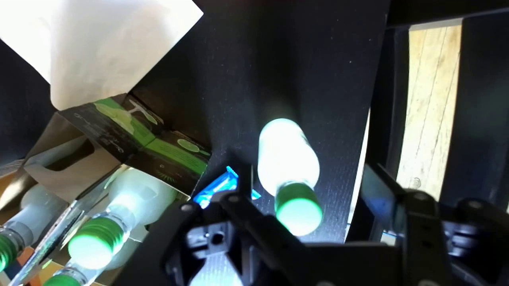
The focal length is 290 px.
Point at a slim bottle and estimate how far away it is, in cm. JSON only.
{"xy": [140, 195], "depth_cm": 21.6}
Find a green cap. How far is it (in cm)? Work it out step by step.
Location: (299, 211)
Endpoints: (287, 185), (307, 233)
Apparent size = sqrt((307 - 287)**2 + (233 - 185)**2) = 52 px
Physical size ~ 2.9 cm
Depth = focal length * physical size / apparent size = 290 * 2.9 / 52 = 16.2 cm
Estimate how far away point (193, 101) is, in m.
0.311
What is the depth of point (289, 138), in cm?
24.3
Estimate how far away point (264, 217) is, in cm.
10.1
